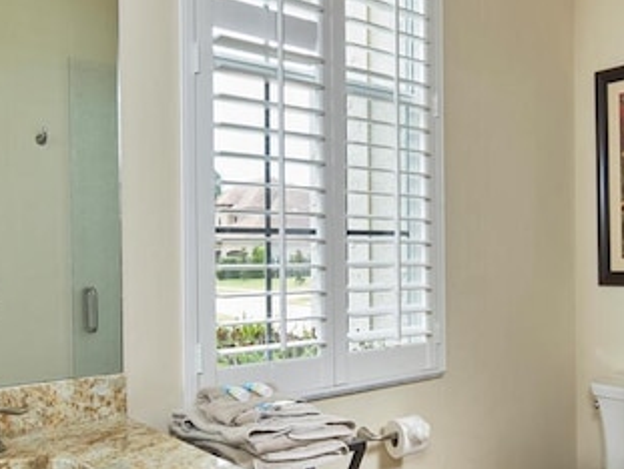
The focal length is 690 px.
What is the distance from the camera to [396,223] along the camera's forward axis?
7.09ft

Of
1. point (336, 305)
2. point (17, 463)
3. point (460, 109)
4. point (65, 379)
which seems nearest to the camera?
point (17, 463)

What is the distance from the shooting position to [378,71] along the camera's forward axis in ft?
7.22

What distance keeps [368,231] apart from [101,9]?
0.89 m

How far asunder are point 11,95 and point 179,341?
65 centimetres

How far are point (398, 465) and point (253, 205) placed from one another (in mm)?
949

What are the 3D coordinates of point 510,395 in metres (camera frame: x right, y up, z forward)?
(0.74, -0.60, 2.46)

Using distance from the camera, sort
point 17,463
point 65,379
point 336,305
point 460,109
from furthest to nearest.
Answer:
point 460,109, point 336,305, point 65,379, point 17,463

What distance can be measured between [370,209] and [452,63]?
0.63 m

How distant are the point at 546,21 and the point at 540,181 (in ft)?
2.06

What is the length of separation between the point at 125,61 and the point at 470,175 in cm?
117

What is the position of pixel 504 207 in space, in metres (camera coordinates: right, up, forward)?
(0.71, 0.10, 2.49)

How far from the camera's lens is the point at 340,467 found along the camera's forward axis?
79.6 inches

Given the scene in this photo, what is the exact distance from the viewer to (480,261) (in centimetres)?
240

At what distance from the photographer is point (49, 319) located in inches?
65.2

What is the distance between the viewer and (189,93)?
183cm

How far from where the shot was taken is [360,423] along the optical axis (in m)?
2.08

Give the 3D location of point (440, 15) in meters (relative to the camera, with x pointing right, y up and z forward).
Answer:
(0.43, 0.72, 2.33)

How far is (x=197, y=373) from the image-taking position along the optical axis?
178 cm

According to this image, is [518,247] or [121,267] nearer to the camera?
[121,267]

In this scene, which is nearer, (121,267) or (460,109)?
(121,267)

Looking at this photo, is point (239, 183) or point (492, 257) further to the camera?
point (492, 257)

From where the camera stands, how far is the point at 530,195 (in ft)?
8.47
